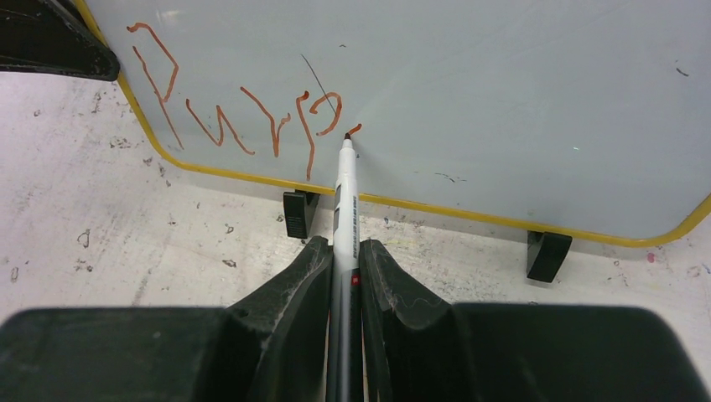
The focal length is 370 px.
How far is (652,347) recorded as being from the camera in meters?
0.03

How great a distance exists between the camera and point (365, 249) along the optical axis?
0.409 ft

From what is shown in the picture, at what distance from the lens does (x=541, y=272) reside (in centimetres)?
19.2

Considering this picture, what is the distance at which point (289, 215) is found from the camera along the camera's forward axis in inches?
8.59

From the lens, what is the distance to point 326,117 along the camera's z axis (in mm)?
175

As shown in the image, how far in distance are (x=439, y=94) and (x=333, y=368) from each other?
0.363 feet

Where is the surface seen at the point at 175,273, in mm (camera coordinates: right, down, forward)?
(-120, 50, 246)

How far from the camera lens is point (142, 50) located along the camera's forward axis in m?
0.18

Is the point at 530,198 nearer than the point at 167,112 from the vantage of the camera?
Yes

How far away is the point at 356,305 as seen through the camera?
11.4 centimetres

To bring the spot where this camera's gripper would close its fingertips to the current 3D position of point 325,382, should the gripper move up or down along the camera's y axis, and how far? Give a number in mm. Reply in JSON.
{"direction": "down", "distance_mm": 30}

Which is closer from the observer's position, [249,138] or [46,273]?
[249,138]

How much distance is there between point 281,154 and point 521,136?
123mm

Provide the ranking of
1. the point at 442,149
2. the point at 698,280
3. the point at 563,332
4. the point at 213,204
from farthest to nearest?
1. the point at 213,204
2. the point at 698,280
3. the point at 442,149
4. the point at 563,332

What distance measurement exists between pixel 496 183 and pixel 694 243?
124mm

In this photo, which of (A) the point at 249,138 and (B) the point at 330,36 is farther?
(A) the point at 249,138

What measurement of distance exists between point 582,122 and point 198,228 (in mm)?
233

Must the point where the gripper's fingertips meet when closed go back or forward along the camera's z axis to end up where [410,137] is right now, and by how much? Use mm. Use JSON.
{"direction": "forward", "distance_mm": 20}

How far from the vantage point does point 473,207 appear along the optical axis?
0.19m

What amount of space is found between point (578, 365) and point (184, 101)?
211mm

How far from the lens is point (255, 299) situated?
8.2 cm

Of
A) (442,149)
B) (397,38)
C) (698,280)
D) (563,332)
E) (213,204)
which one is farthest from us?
(213,204)

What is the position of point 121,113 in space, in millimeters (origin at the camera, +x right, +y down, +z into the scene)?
(-194, -73, 303)

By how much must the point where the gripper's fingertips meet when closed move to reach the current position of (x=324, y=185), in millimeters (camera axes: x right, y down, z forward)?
(-13, -27, 63)

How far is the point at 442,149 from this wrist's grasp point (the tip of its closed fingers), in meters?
0.06

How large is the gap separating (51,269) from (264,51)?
0.24 m

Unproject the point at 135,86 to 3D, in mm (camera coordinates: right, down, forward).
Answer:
(-118, -62, 196)
